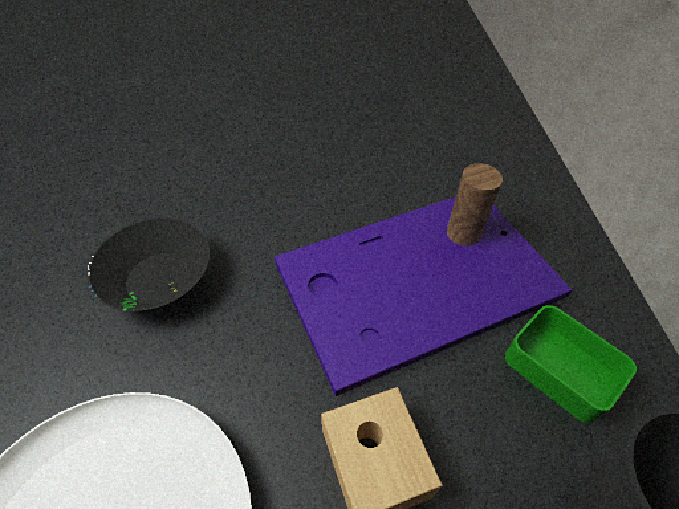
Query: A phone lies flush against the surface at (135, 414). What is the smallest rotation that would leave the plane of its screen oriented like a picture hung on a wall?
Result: roughly 64°
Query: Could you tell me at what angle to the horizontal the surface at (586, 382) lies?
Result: roughly 0°
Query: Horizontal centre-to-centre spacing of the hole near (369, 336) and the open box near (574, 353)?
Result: roughly 0.140 metres
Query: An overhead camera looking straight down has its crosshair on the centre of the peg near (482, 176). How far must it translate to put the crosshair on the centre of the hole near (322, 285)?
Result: roughly 0.134 metres
